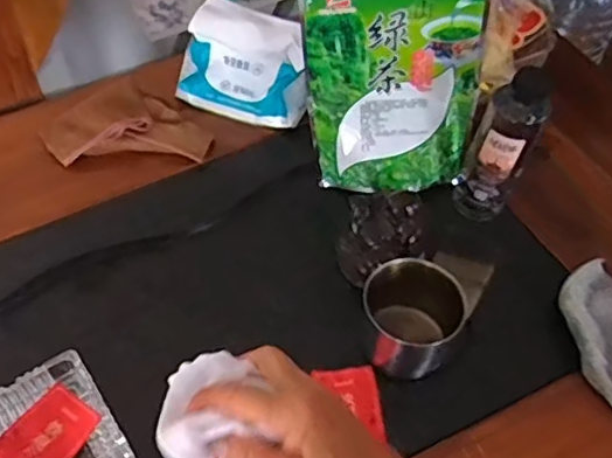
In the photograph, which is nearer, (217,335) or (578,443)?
(578,443)

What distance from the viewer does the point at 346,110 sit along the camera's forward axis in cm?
72.1

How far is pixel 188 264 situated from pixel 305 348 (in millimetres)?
158

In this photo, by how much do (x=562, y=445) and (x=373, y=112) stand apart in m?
0.363

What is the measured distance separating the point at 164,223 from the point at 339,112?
22.6 centimetres

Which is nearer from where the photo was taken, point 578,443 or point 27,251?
point 578,443

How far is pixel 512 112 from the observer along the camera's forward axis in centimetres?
62.6

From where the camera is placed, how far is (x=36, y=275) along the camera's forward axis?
27.11 inches

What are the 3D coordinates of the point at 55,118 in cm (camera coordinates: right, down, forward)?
(-30.2, -13.2, 78.2)

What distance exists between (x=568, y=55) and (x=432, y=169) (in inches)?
9.90

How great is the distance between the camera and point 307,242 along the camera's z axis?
73.0 centimetres

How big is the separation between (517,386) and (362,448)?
309 millimetres

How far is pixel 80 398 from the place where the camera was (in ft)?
1.827

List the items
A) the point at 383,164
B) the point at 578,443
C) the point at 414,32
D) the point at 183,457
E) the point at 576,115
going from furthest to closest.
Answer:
1. the point at 576,115
2. the point at 383,164
3. the point at 414,32
4. the point at 578,443
5. the point at 183,457

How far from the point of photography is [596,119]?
0.812m

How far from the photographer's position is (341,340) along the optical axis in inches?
26.05

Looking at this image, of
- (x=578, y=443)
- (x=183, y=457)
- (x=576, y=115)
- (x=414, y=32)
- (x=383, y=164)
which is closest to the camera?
(x=183, y=457)

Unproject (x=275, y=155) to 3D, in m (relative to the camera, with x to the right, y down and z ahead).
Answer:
(-0.038, -0.083, 0.777)

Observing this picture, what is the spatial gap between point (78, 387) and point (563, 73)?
0.644 metres

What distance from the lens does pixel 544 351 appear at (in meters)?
0.644

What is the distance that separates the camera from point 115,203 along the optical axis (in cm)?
74.5

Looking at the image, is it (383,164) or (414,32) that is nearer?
(414,32)

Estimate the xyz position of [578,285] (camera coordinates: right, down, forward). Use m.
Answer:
(0.259, 0.056, 0.673)
